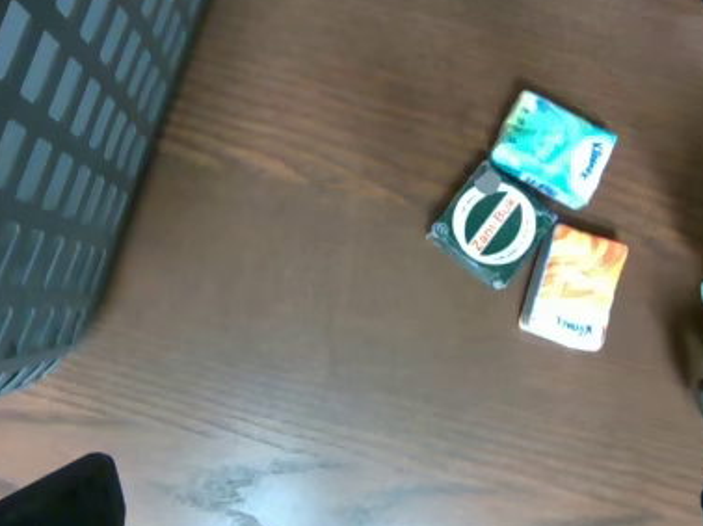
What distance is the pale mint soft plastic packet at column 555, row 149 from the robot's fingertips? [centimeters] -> 34.2 centimeters
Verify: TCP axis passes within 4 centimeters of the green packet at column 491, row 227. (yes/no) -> no
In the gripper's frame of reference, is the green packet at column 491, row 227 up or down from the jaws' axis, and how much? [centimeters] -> down 7.4 centimeters
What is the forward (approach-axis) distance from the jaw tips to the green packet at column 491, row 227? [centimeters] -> 30.3 centimeters
